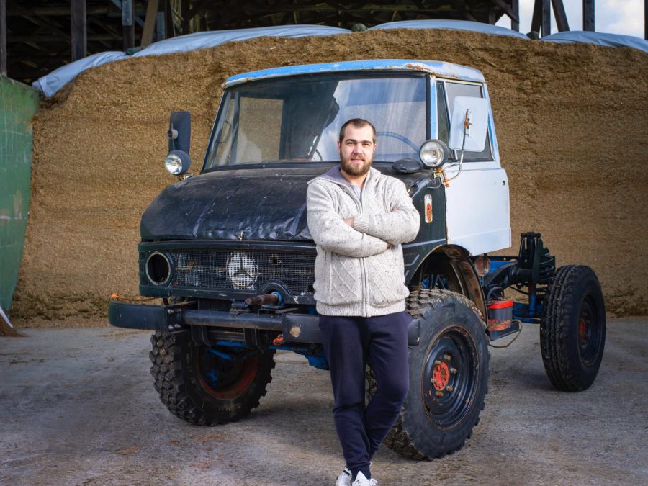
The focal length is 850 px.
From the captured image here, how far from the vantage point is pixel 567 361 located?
21.5ft

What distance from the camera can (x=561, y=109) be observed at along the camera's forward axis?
1178 centimetres

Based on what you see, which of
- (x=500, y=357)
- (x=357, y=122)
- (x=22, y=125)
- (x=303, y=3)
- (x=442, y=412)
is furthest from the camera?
(x=303, y=3)

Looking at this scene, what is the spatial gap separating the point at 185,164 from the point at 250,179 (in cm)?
73

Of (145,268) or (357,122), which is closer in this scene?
(357,122)

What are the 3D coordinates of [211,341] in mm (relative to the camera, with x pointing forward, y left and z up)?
(5245, 691, -605)

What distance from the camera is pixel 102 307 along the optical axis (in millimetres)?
11034

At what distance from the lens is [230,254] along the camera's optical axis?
5.01 meters

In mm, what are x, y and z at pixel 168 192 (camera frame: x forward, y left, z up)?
(5546, 1010, 326)

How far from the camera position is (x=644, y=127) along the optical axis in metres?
11.5

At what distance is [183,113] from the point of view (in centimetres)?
595

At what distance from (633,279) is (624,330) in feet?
4.13

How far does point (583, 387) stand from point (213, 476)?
134 inches

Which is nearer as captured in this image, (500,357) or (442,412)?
(442,412)

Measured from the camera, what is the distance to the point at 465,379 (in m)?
5.16

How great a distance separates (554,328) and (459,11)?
1554 centimetres

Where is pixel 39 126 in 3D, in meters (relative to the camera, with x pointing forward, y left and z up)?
(11.89, 3.93, 1.62)

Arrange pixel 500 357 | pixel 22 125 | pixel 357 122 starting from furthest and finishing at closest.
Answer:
pixel 22 125, pixel 500 357, pixel 357 122

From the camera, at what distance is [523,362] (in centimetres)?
815

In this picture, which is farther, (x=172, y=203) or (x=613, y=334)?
(x=613, y=334)

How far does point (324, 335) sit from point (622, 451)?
2086 mm

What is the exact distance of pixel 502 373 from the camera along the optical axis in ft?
25.0

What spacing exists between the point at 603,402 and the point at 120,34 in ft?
59.5
